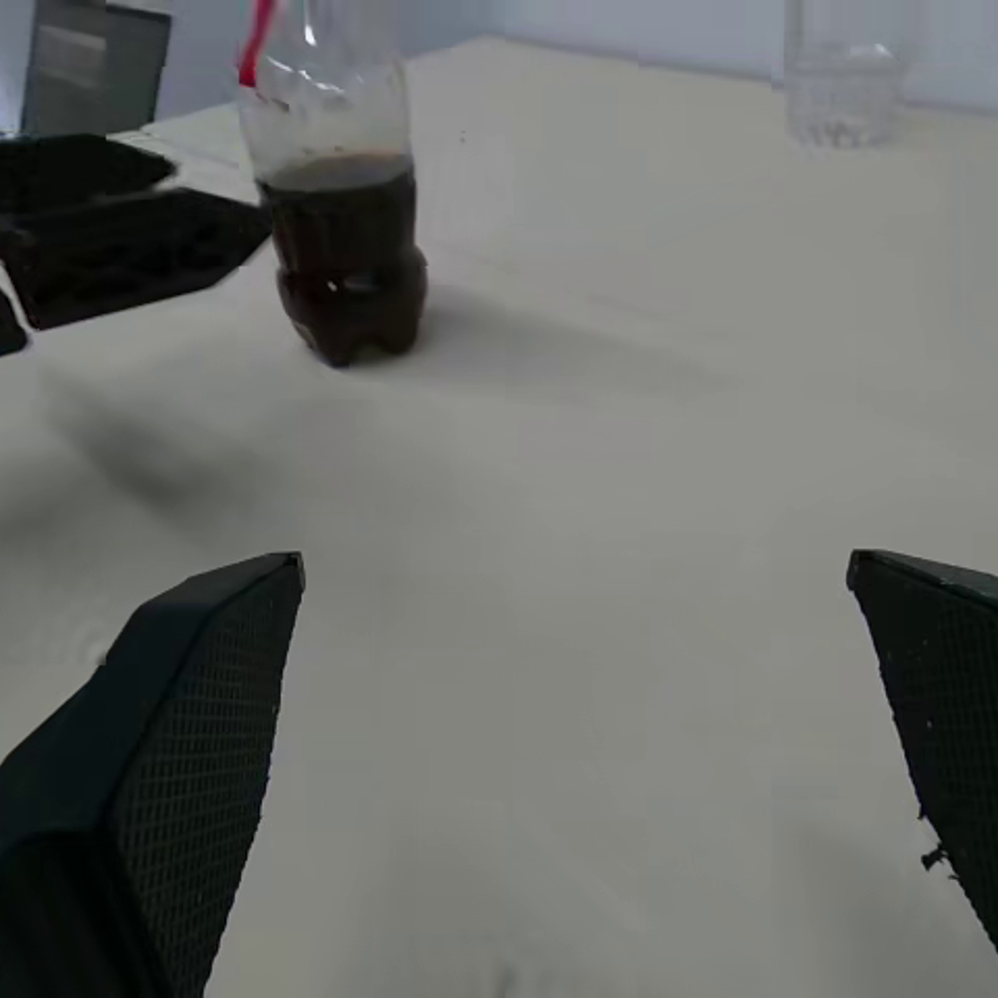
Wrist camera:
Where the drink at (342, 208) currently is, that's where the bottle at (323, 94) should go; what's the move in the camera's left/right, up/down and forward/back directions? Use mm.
right: 4, down: 35, forward: 15
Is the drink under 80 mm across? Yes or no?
yes
